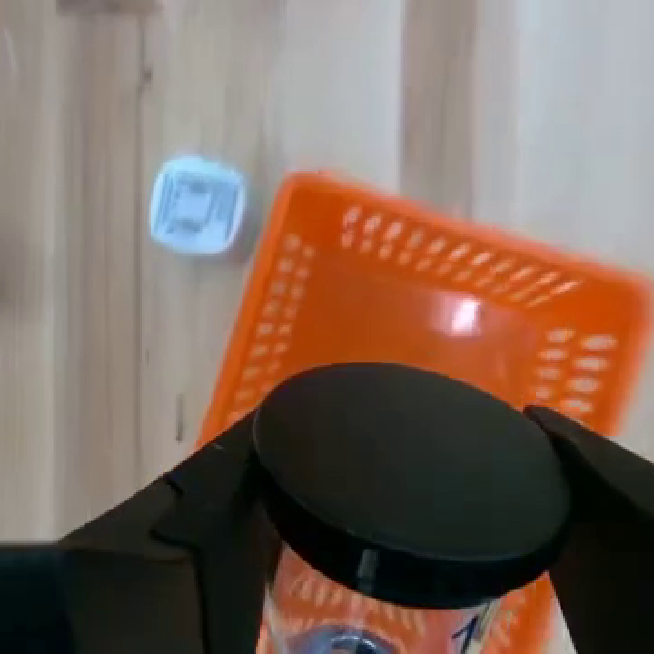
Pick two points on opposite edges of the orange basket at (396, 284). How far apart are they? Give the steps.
Real size ≈ 11.5 cm
Edge pixels: (242, 302), (618, 421)
Size in pixels = √((618 − 242)² + (421 − 302)²) = 394 px
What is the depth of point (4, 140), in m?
0.224
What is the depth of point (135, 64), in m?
0.223
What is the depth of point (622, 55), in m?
0.220
